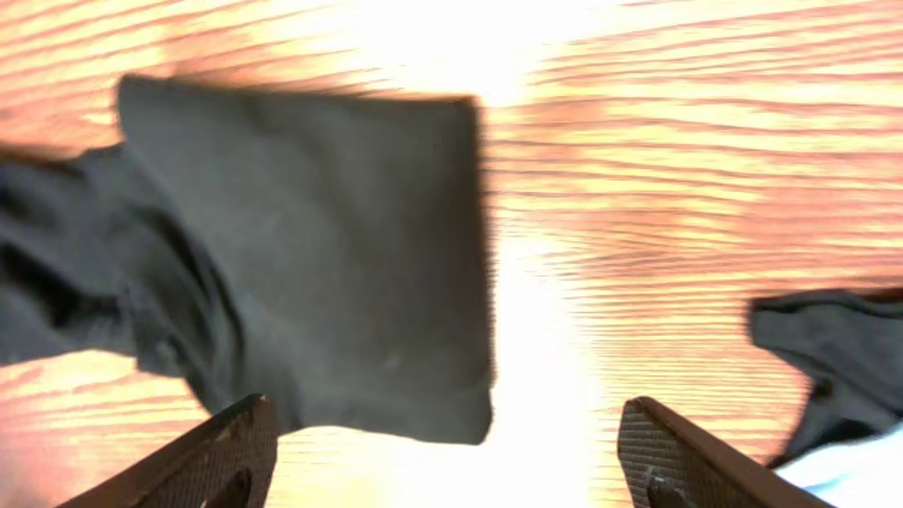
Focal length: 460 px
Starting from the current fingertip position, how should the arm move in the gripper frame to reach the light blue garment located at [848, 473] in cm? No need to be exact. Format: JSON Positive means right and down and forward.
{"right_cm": 20, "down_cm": 12, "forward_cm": 9}
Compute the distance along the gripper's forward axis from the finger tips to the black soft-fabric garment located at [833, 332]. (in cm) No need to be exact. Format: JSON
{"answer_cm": 9}
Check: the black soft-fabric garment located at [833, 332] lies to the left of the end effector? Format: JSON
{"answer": false}
